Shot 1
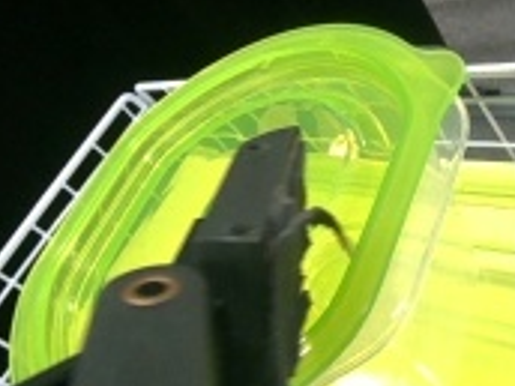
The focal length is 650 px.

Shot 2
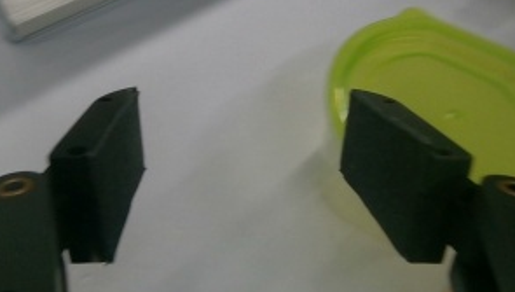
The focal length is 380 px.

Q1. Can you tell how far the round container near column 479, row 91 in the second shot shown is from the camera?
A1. Along the camera's viewing axis, the round container near column 479, row 91 in the second shot shown is 0.18 metres out.

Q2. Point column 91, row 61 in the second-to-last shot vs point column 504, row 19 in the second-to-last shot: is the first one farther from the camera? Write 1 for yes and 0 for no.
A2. 0

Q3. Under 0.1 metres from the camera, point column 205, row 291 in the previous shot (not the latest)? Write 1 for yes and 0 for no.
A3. 1

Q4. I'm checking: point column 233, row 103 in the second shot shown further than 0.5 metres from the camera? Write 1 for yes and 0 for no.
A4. 0

